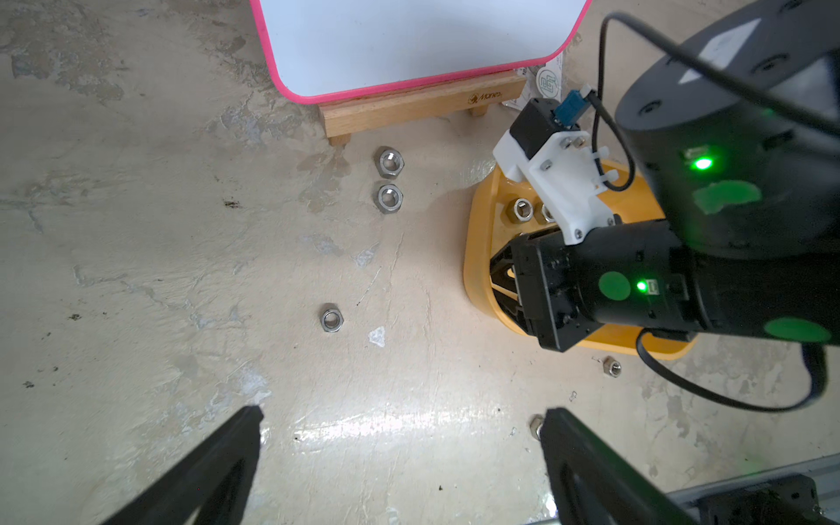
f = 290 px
Query: Please report the distance between the fingertips and the wooden stand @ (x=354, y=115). Tell me briefly.
Result: 0.203 m in a straight line.
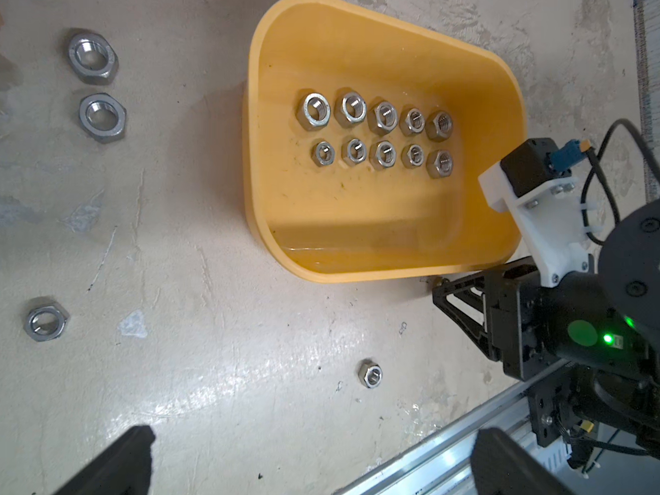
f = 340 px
Query: Please report the distance between the fingertips and the small nut @ (x=441, y=121). Tell me briefly.
Result: 0.311 m in a straight line.
